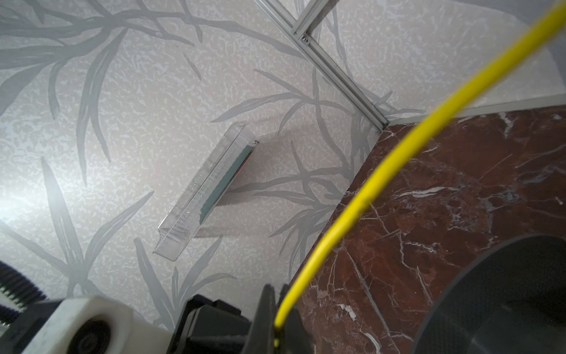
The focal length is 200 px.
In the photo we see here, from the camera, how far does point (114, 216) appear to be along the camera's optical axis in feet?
1.702

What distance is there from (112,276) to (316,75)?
80.6cm

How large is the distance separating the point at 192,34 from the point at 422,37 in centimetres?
53.4

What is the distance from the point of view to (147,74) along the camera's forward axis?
1.641 feet

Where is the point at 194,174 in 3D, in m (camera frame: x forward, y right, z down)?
(0.569, -0.256, -0.007)

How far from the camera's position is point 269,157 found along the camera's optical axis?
0.631 m

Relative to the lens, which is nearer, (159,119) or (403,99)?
(159,119)

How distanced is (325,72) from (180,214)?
1.873ft

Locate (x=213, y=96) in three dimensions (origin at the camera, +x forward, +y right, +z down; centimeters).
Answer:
(55.7, -19.7, -21.1)

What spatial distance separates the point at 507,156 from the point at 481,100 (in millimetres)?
161

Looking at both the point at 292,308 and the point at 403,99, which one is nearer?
the point at 292,308

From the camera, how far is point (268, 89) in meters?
0.601

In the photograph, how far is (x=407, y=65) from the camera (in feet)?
1.610

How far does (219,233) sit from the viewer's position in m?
0.614

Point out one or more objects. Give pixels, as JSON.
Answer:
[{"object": "cable", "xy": [367, 195]}]

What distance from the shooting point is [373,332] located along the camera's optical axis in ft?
1.227

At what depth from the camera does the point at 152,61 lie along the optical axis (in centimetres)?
50.1

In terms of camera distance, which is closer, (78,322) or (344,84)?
(78,322)
